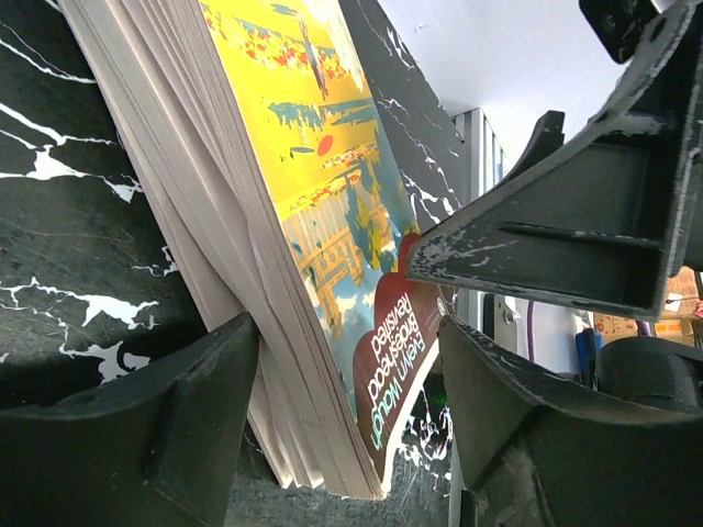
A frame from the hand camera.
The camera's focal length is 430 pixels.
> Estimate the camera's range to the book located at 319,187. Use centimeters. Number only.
15.1
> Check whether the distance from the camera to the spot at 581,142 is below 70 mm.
Nope.
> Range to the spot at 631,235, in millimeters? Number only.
139
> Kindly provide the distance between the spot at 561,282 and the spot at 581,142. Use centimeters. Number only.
4.7
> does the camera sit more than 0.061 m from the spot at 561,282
Yep.
